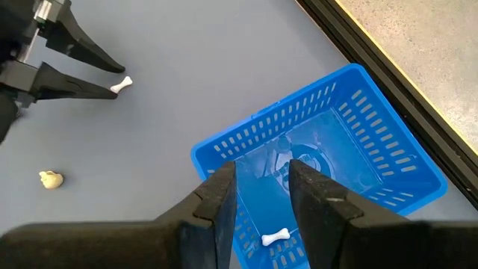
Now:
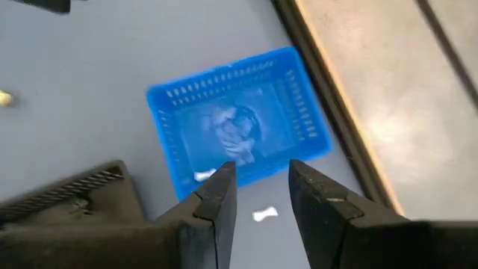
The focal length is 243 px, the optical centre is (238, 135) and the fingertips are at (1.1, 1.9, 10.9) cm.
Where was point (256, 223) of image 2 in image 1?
out of view
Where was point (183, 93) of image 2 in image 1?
[232, 143]
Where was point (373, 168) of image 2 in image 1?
out of view
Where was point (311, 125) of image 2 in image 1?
[403, 155]
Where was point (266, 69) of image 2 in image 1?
[327, 96]
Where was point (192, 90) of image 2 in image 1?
[241, 137]
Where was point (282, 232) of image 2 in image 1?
out of view
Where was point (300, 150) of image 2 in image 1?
[394, 191]
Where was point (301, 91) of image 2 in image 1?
[379, 114]
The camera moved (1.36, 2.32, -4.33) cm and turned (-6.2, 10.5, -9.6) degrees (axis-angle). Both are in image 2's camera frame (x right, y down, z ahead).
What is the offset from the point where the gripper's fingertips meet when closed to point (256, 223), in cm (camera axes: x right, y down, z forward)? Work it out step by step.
In image 1: out of view, so can't triangulate
Estimated depth ≈ 26.9 cm
Right of the camera = (x - centre x) × depth / focal length = (256 - 238) × 26.9 / 243 = 2.0 cm
Down from the camera = (y - centre y) × depth / focal length = (223 - 135) × 26.9 / 243 = 9.7 cm
From the fingertips = (right, down, depth) - fingertips = (2.0, 9.7, 26.9) - (1.1, 1.9, 10.9) = (0.9, 7.8, 16.0) cm
Between the fingers? no
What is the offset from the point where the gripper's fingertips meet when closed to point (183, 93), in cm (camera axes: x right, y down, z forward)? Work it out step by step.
In image 1: (232, 143)
Lens distortion: small
Without the rotation = (232, 143) rotated by (6.2, -10.5, 9.6) degrees = (188, 112)
Parallax in y = 112 - 93 = 19 px
Pixels from centre = 112 - 135 = -23 px
Depth = (focal length × move down - pixels from centre × move ahead) / parallax = (243 × 2.32 - (-23) × (-4.33)) / 19 = (563.76 - 99.59) / 19 = 464.17 / 19 = 24.4 cm
Right of the camera = (x - centre x) × depth / focal length = (183 - 238) × 24.4 / 243 = -5.5 cm
Down from the camera = (y - centre y) × depth / focal length = (93 - 135) × 24.4 / 243 = -4.2 cm
From the fingertips = (right, down, depth) - fingertips = (-5.5, -4.2, 24.4) - (1.1, 1.9, 10.9) = (-6.6, -6.1, 13.5) cm
Between the fingers? no
